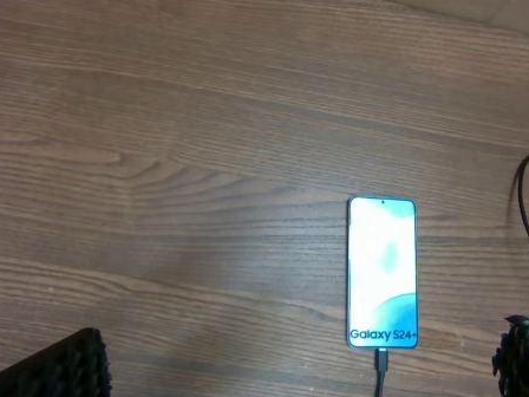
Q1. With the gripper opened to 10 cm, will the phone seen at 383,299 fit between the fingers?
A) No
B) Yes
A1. B)

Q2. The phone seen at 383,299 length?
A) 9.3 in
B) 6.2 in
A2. B)

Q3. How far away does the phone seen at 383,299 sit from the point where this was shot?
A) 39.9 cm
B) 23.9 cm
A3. A)

